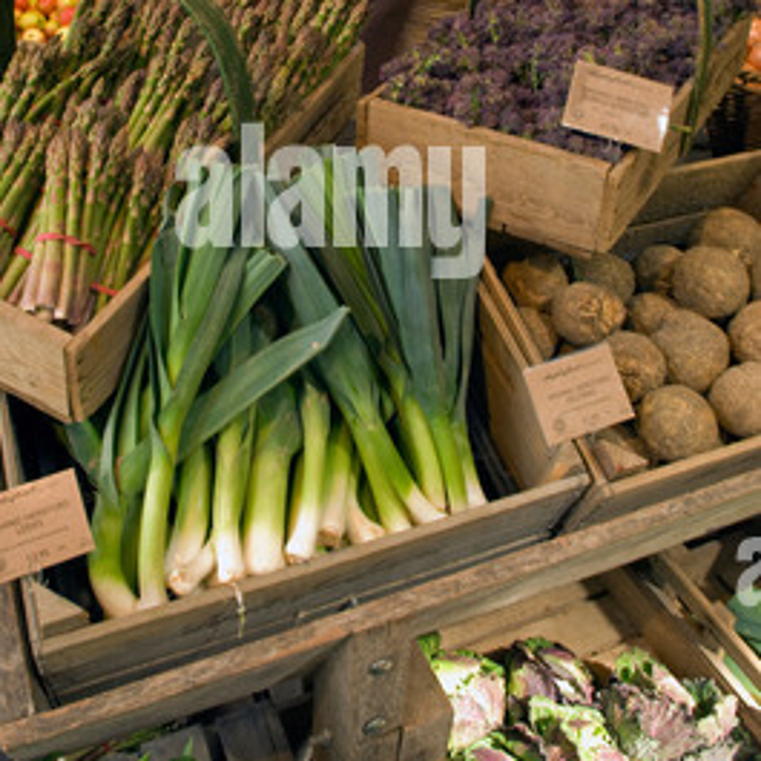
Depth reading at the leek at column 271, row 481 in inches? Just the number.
44.6
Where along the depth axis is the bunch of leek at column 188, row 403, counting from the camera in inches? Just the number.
44.0
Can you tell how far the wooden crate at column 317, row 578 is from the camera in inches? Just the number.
41.4
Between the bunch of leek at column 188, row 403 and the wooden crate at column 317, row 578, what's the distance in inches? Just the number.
7.3
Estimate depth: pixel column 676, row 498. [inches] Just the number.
45.6
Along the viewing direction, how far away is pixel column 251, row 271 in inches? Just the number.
44.8
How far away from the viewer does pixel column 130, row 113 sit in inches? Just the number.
51.2
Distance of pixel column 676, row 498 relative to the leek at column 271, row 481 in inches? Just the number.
14.0
